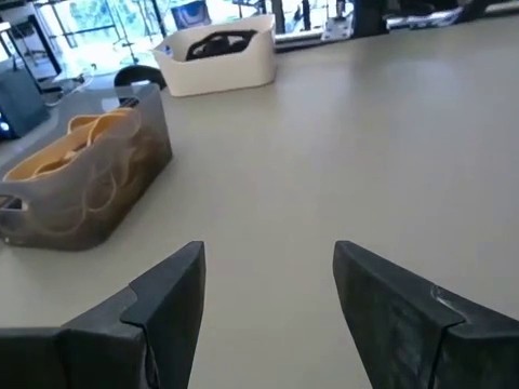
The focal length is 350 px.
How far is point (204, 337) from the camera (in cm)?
21.9
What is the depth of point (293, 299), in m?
0.23
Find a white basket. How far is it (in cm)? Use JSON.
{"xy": [244, 69], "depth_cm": 54.0}
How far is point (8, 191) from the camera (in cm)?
27.4
